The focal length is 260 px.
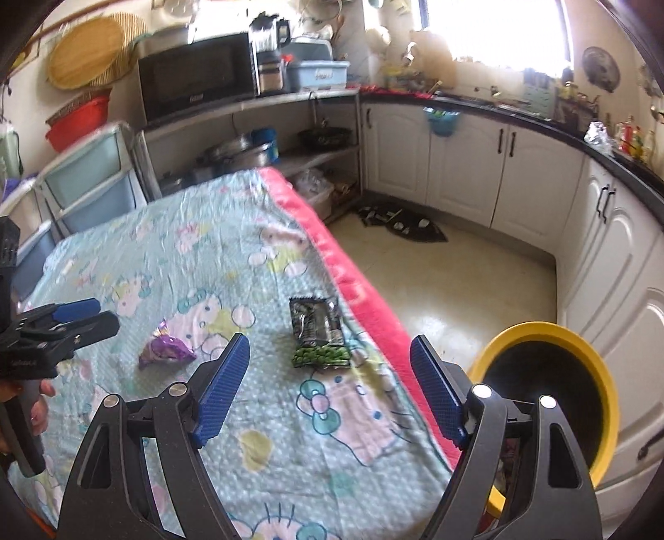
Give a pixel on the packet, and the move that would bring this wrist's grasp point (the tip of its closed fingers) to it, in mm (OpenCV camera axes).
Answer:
(320, 332), offset (-9, 16, 92)

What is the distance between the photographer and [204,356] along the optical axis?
230 millimetres

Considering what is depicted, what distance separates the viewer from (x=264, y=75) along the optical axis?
813 millimetres

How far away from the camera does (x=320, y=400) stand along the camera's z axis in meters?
0.19

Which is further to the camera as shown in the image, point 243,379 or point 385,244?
point 385,244

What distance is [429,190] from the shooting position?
1.33 m

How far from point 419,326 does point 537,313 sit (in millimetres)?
594

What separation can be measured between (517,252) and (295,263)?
4.507 feet

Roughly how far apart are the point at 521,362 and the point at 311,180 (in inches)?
46.47

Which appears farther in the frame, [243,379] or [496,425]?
[243,379]

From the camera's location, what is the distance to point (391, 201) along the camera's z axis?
5.123ft

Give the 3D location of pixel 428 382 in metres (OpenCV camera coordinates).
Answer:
(0.040, 0.044, 0.089)

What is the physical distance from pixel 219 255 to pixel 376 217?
1255 millimetres

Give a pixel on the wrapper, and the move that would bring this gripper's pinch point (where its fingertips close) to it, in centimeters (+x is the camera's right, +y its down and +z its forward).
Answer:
(166, 351), offset (-16.0, 4.1, 7.5)

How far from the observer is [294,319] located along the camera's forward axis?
0.24 m

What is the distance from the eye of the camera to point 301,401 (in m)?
0.19

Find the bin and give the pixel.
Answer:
[552,332]

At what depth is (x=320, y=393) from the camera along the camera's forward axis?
0.20m

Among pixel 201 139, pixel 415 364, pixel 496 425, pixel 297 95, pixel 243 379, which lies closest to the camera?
pixel 496 425

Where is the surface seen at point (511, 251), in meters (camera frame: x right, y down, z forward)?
(1.028, -0.123, 1.170)
